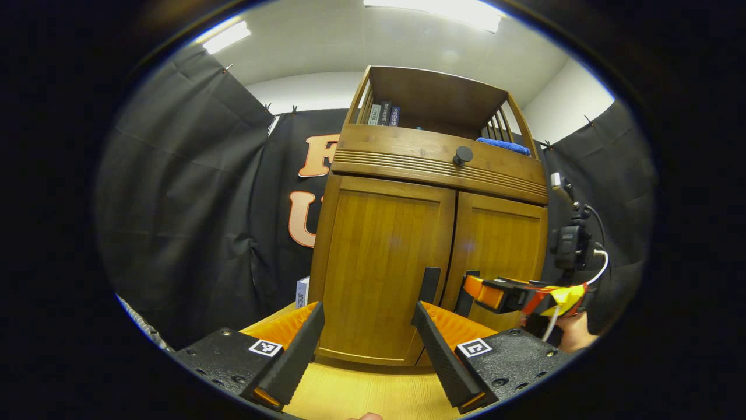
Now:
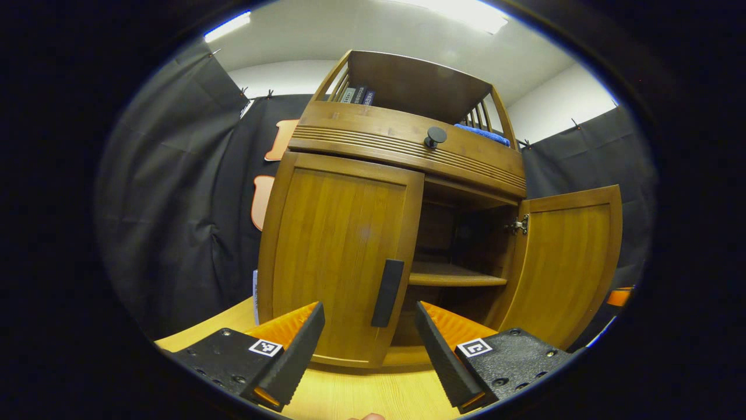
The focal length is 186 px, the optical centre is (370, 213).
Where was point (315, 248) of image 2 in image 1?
[363, 260]
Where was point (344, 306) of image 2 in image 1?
[388, 310]
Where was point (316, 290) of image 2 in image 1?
[363, 296]
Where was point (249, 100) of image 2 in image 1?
[275, 116]
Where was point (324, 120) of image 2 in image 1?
[362, 143]
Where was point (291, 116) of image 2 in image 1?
[320, 133]
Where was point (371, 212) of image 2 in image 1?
[411, 227]
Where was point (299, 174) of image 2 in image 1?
[345, 195]
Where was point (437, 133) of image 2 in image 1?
[464, 152]
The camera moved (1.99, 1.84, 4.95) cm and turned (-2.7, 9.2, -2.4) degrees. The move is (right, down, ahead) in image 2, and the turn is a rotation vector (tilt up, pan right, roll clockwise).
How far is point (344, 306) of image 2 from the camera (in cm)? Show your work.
Match in image 1: (388, 310)
Lens distortion: too large to triangulate
Depth ≈ 30.7 cm
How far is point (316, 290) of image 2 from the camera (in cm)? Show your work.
Match in image 1: (363, 296)
Lens distortion: too large to triangulate
Depth ≈ 30.6 cm
